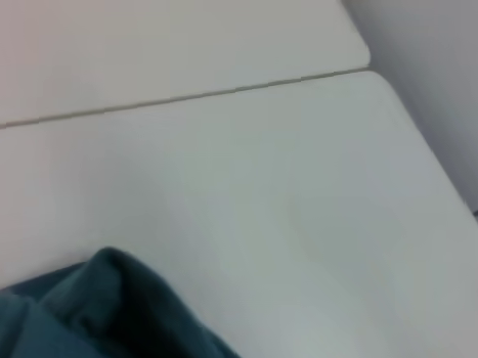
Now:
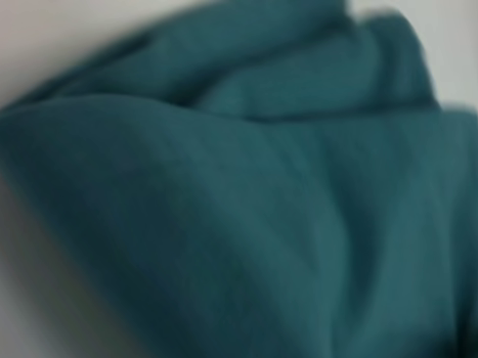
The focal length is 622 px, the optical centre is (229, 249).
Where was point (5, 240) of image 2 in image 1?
out of view
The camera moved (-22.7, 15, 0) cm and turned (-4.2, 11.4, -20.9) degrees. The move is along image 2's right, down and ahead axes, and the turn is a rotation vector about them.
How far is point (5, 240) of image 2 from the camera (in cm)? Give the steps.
Same point in image 1: out of view, so can't triangulate
Depth: about 16.2 cm
